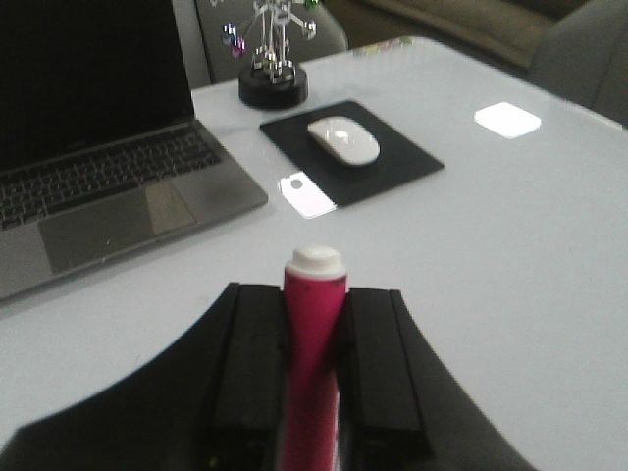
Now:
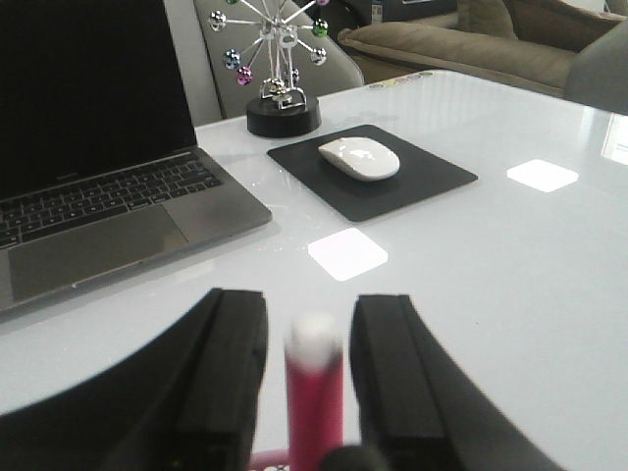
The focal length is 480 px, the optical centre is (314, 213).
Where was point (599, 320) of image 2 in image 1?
[525, 303]
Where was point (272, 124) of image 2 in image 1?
[263, 95]
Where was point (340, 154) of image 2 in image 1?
[327, 137]
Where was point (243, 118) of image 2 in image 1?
[235, 84]
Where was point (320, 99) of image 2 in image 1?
[308, 70]
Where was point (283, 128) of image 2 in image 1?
[273, 100]
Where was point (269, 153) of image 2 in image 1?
[262, 128]
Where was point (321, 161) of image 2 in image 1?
[309, 141]
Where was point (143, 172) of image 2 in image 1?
[147, 143]
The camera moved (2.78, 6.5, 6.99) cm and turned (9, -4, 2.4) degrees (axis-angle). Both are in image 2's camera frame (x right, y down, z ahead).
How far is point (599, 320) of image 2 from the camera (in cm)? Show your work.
Same point in image 1: (525, 303)
Lens distortion: small
Without the rotation = (525, 303) rotated by (-9, 4, -2.4) degrees = (582, 378)
Shift in y = 378 - 320 = 58 px
Pixels from centre = 378 - 213 = 165 px
Depth = (focal length * move down - pixels from centre * move ahead) / shift = (480 * 6.5 - 165 * 6.99) / 58 = (3120 - 1153.35) / 58 = 1966.65 / 58 = 33.9 cm
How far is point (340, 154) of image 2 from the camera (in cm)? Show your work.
Same point in image 1: (327, 137)
Lens distortion: small
Without the rotation = (327, 137) rotated by (-9, 4, -2.4) degrees = (359, 212)
Shift in y = 212 - 154 = 58 px
Pixels from centre = 212 - 213 = -1 px
Depth = (focal length * move down - pixels from centre * move ahead) / shift = (480 * 6.5 - (-1) * 6.99) / 58 = (3120 - (-6.99)) / 58 = 3126.99 / 58 = 53.9 cm
